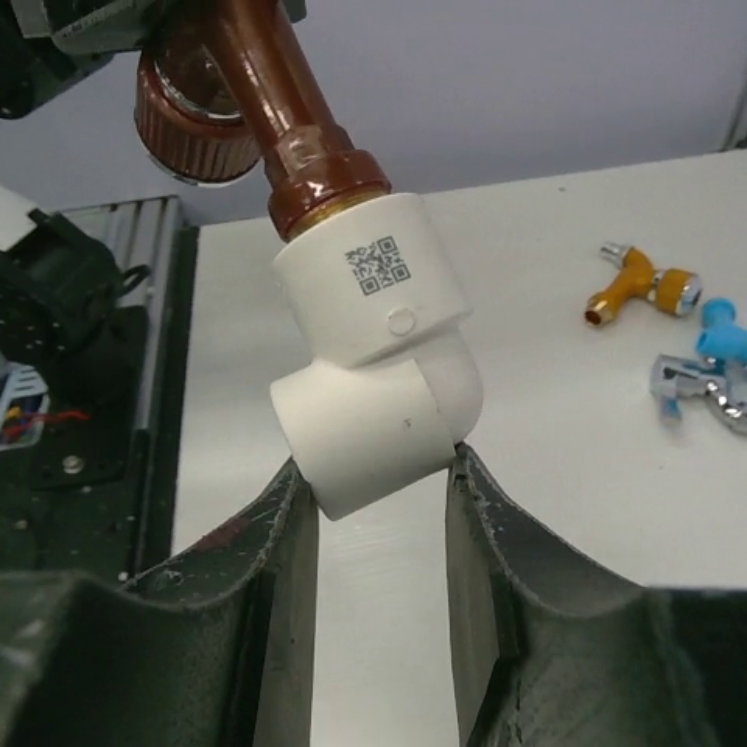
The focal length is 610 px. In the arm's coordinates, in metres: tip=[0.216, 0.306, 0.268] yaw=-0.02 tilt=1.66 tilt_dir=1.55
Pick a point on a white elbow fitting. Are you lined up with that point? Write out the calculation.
White elbow fitting: at (375, 416)
Where the gripper would land if it went straight down: (389, 461)
Error right in the image: about -0.002 m
Error up in the image: about -0.009 m (measured parallel to the ground, though from here the point appears above the landing spot)
Image right, in the arm's axes = (cos(yaw), sin(yaw)) = (cos(-0.02), sin(-0.02)) = (1.000, -0.020)
Image up, in the arm's axes = (-sin(yaw), cos(yaw)) = (0.020, 1.000)
Move = error right * image right + error up * image up = -0.002 * (1.000, -0.020) + (-0.009) * (0.020, 1.000) = (-0.002, -0.009) m
Goal = tip + move = (0.216, 0.306) + (-0.002, -0.009) = (0.214, 0.297) m
Length of the move = sqrt((-0.002)^2 + (-0.009)^2) = 0.009 m
Lined up (within 0.02 m)? 0.009 < 0.02, so yes
